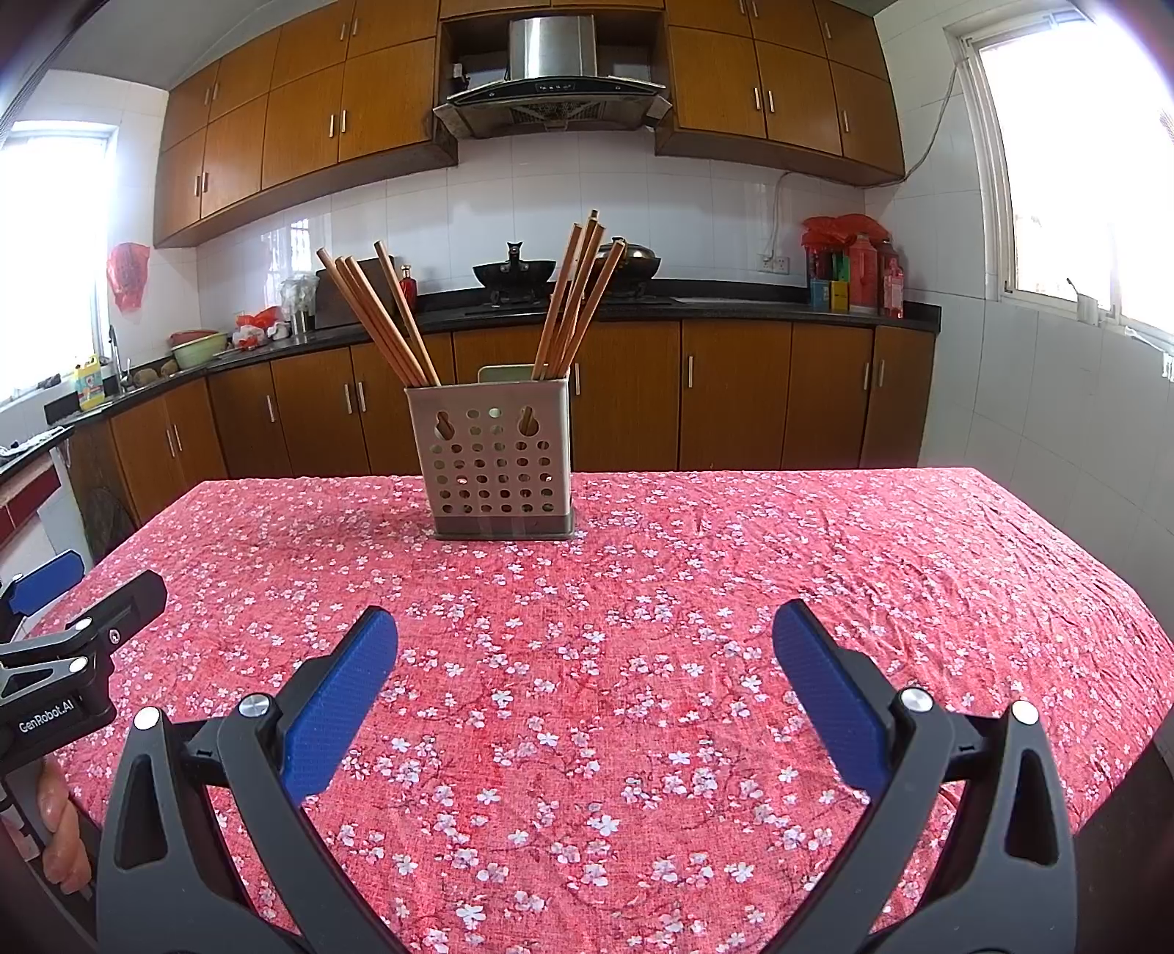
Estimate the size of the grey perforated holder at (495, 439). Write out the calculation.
Actual size ≈ 15.6 cm
Edges: (486, 366), (493, 539)
Size in pixels = √((493 - 486)² + (539 - 366)²) = 173 px
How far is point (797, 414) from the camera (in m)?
1.56
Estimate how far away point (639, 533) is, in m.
0.41
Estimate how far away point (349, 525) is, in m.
0.42
